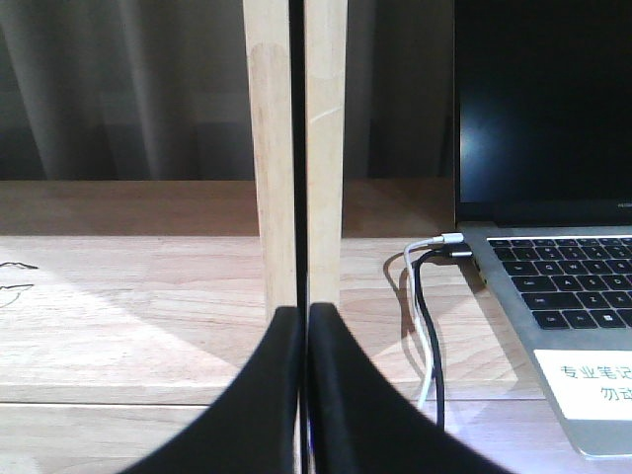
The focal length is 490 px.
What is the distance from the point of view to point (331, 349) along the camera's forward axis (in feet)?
0.304

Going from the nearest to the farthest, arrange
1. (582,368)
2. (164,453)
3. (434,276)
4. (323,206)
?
(164,453), (323,206), (582,368), (434,276)

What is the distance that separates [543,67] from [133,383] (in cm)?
41.1

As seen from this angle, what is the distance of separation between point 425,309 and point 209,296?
0.160 metres

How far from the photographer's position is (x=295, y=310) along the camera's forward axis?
112 millimetres

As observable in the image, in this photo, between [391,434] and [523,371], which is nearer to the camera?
[391,434]

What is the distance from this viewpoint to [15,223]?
1.566 feet

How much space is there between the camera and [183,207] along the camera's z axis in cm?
50.1

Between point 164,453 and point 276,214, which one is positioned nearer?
point 164,453

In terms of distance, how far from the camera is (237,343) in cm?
32.9

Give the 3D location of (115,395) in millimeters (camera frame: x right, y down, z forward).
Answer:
(-118, 112, 306)

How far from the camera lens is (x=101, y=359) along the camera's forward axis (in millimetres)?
319

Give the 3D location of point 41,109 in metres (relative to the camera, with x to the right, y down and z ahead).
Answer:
(-0.329, -0.134, 0.615)

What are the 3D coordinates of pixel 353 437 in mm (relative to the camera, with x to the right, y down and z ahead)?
(6, 30, 65)

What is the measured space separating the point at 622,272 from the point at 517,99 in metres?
0.166

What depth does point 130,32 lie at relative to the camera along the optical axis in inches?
22.73

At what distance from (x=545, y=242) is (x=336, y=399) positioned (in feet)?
1.276

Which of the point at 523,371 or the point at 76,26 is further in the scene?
the point at 76,26

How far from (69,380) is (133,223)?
194 mm

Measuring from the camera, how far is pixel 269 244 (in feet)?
0.727

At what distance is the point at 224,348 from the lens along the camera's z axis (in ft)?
1.068

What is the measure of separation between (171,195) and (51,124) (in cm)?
22.3

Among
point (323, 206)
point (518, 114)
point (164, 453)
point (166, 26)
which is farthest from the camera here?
point (166, 26)
